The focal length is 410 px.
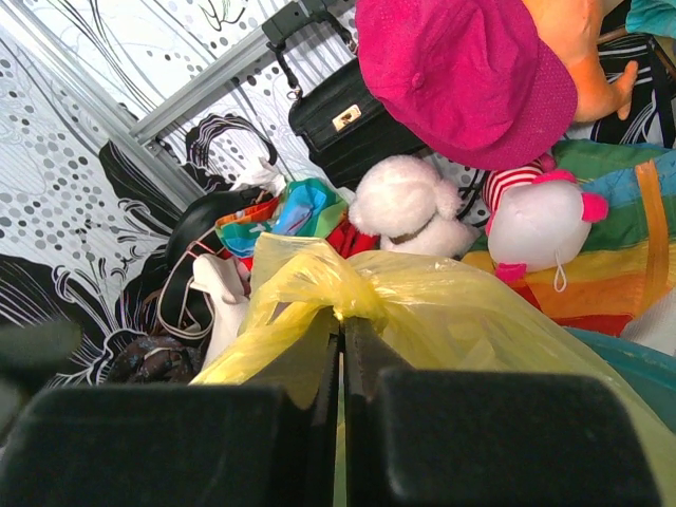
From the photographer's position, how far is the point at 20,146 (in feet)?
2.044

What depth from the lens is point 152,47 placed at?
0.624 meters

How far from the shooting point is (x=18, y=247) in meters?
0.597

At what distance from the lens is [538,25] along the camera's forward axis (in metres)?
0.393

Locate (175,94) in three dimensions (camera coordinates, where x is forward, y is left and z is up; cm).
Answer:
(66.4, 26.7, 26.9)

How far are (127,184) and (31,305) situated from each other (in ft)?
0.880

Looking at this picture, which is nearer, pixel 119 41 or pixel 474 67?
pixel 474 67

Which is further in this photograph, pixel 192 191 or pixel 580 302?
pixel 192 191

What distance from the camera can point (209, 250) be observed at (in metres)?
0.656

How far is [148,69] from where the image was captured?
65.5 cm

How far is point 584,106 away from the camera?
451 millimetres

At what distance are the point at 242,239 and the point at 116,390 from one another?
2.033 ft

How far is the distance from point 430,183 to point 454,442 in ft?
1.710

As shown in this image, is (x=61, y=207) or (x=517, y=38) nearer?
(x=517, y=38)

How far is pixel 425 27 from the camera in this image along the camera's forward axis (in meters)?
0.356

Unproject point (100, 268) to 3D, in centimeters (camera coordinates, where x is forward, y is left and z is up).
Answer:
(68.8, 40.4, -1.6)

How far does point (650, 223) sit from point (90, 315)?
785 mm

